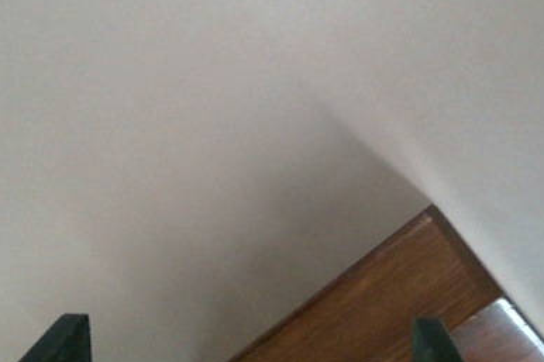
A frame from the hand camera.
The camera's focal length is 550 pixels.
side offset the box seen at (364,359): 6.7 cm to the right.
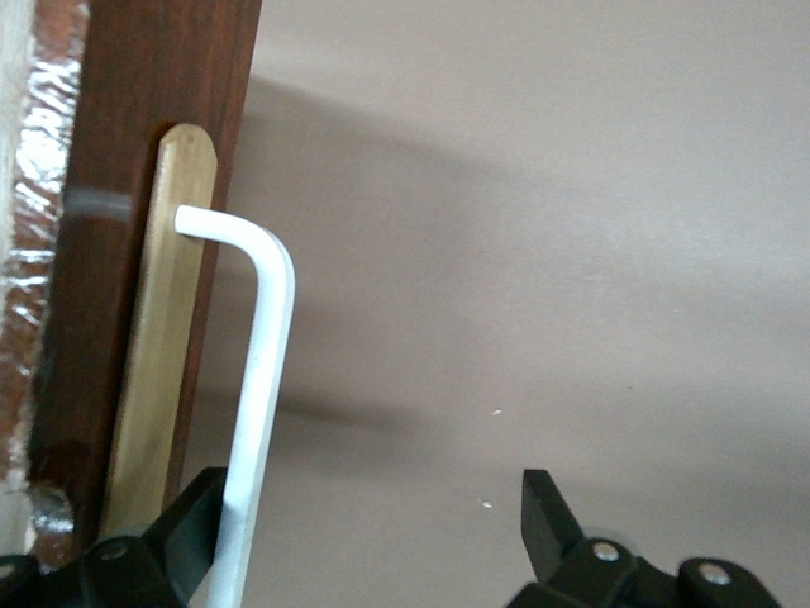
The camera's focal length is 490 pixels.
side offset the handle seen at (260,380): 2.8 cm to the left.
